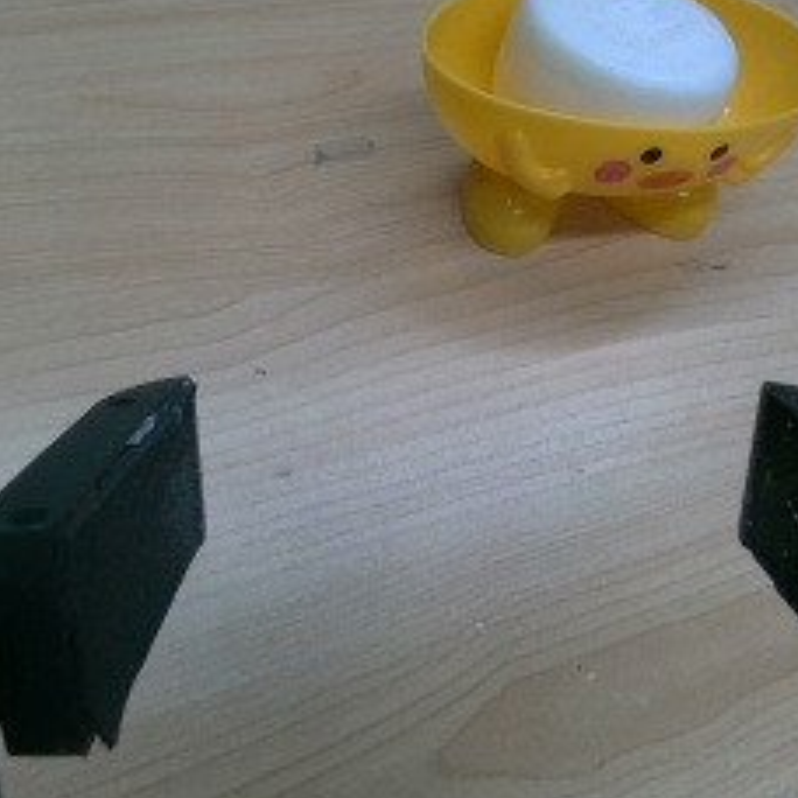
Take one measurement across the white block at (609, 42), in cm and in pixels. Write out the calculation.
Real size ≈ 6.2 cm
Endpoints: (512, 29), (738, 61)
Size in pixels = √((738 − 512)² + (61 − 29)²) = 228 px
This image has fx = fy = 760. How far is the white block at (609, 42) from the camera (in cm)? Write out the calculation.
Depth = focal length × real size / size in pixels = 760 × 6.2 / 228 = 20.7 cm
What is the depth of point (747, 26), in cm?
24.1
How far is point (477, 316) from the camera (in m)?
0.225
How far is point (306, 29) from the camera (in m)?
0.290
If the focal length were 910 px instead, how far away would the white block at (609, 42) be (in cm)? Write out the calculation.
Depth = focal length × real size / size in pixels = 910 × 6.2 / 228 = 24.7 cm
